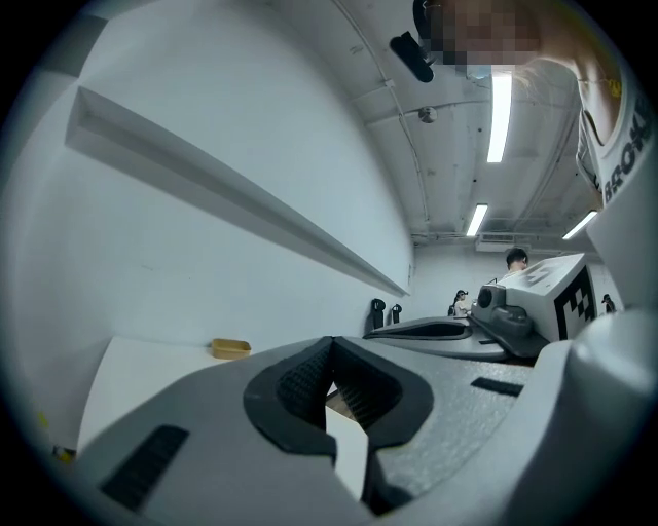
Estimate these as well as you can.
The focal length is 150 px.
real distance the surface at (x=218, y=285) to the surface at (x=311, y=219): 0.637 metres
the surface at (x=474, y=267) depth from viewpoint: 3.656 metres
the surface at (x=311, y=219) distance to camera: 0.948 metres
